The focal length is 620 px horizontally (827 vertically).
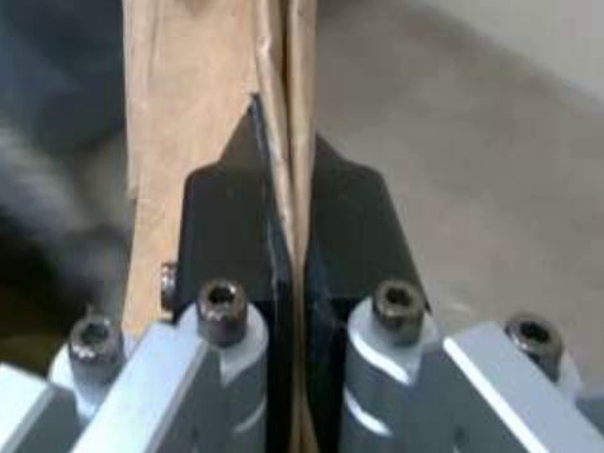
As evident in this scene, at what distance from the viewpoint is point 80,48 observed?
2.368 ft

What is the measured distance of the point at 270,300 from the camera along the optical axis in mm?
98

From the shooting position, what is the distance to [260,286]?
0.10 metres

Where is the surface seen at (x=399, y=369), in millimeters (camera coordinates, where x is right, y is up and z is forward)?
(13, -15, 91)

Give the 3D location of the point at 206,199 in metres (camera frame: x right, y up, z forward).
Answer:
(-0.018, 0.004, 0.114)

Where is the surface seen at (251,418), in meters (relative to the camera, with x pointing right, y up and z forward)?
(-0.008, -0.021, 0.092)

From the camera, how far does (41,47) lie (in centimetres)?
68.9

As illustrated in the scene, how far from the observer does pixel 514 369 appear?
0.08m

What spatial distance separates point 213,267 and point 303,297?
0.64 inches

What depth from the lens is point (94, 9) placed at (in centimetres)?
71.6

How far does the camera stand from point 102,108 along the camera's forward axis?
0.77m

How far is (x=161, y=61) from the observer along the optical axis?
0.595ft

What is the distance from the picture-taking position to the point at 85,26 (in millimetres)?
718
